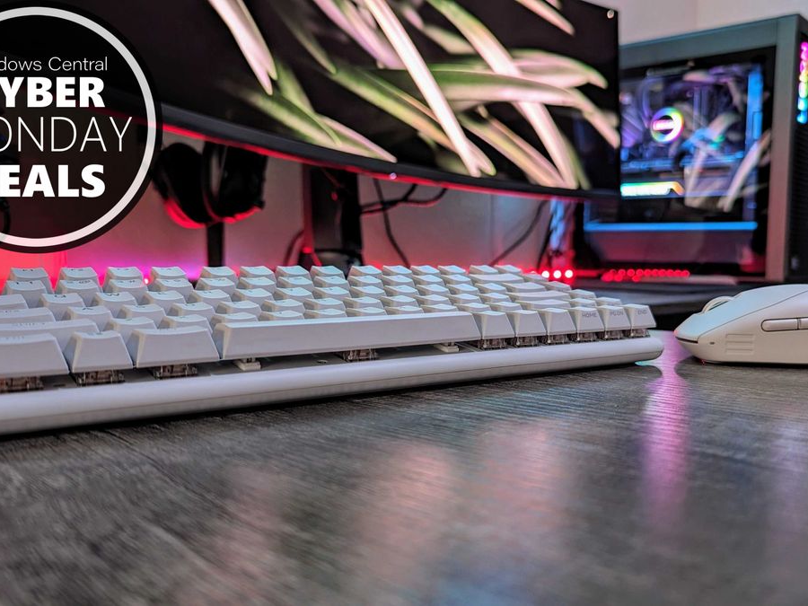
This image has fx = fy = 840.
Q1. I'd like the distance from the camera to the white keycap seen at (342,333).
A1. The depth is 33.4 cm.

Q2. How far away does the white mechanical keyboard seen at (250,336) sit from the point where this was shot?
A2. About 31.6 cm.

